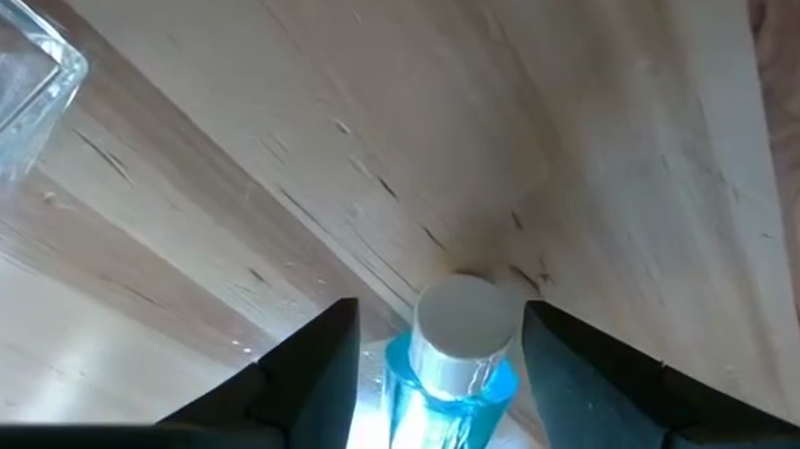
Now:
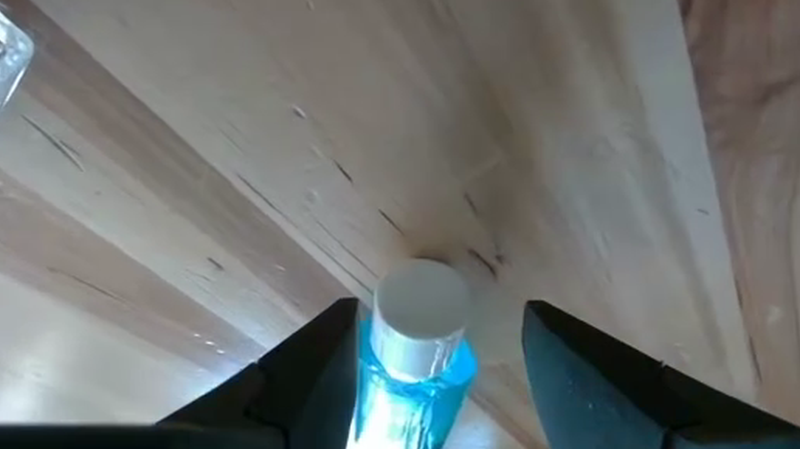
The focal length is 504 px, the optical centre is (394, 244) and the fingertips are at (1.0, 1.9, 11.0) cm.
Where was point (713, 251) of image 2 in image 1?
[775, 274]
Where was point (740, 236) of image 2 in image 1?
out of view
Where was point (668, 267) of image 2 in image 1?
[724, 290]
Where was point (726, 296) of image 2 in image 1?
[785, 322]
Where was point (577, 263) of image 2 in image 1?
[626, 285]
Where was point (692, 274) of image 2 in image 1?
[749, 299]
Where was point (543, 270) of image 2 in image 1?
[590, 289]
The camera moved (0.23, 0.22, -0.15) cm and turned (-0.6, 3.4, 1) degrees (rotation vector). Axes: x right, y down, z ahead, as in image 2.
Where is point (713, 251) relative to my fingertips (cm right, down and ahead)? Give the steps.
Same point in image 1: (775, 274)
Lens distortion: small, but the point shifts too little to triangulate reliably
Depth by eye: about 9.4 cm
Right of the camera = (x - centre x) * depth / focal length = (713 - 394) * 9.4 / 504 = 5.9 cm
Down from the camera = (y - centre y) * depth / focal length = (251 - 244) * 9.4 / 504 = 0.1 cm
From the fingertips = (right, down, depth) - fingertips = (5.9, 0.1, 9.4) - (1.0, 1.9, 11.0) = (4.9, -1.8, -1.6) cm
Would the fingertips close on that exact spot? no
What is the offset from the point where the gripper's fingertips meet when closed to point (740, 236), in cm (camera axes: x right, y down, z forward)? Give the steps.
Same point in image 1: out of view, so can't triangulate
Depth by eye: about 9.1 cm
Right of the camera = (x - centre x) * depth / focal length = (740 - 394) * 9.1 / 504 = 6.2 cm
Down from the camera = (y - centre y) * depth / focal length = (236 - 244) * 9.1 / 504 = -0.1 cm
From the fingertips = (right, down, depth) - fingertips = (6.2, -0.1, 9.1) - (1.0, 1.9, 11.0) = (5.2, -2.0, -1.9) cm
Would the fingertips close on that exact spot? no
